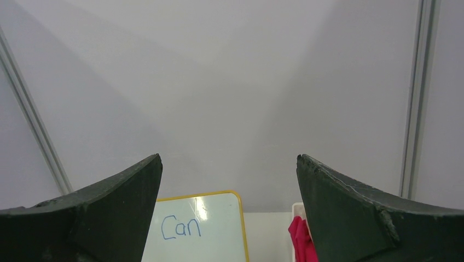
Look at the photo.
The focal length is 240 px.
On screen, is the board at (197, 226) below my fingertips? Yes
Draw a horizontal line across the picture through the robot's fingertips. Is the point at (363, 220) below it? Yes
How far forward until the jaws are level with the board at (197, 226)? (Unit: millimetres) About 76 mm
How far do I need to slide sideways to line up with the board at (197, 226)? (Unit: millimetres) 69 mm to the left
